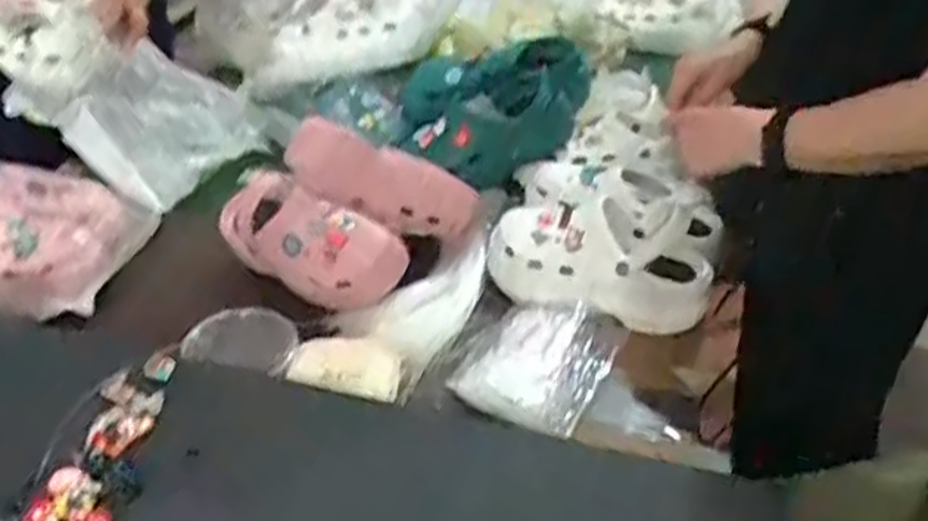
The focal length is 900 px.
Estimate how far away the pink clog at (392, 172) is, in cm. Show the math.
Edge pixels: (290, 140), (469, 223)
True span ≈ 27.2 cm
Span in pixels = √((469 - 290)² + (223 - 140)²) = 197 px
Distance from the camera = focal length × true span / span in pixels = 900 × 27.2 / 197 = 124.3 cm
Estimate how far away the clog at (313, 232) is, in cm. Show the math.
Edge pixels: (228, 200), (393, 290)
True span ≈ 24.2 cm
Span in pixels = √((393 - 228)² + (290 - 200)²) = 188 px
Distance from the camera = focal length × true span / span in pixels = 900 × 24.2 / 188 = 115.9 cm
